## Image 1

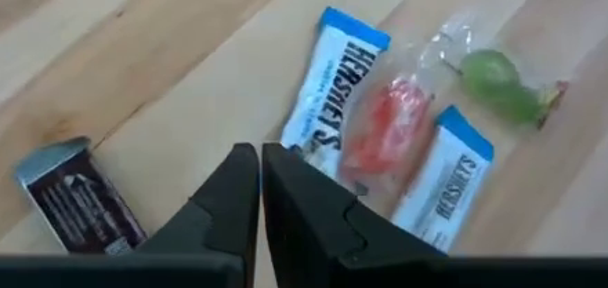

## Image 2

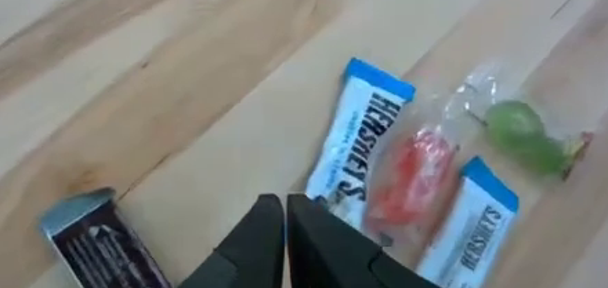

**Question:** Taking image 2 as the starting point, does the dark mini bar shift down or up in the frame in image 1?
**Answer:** Up.

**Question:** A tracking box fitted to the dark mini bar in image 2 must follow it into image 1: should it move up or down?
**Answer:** Up.

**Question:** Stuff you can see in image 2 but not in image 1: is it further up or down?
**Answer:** Up.

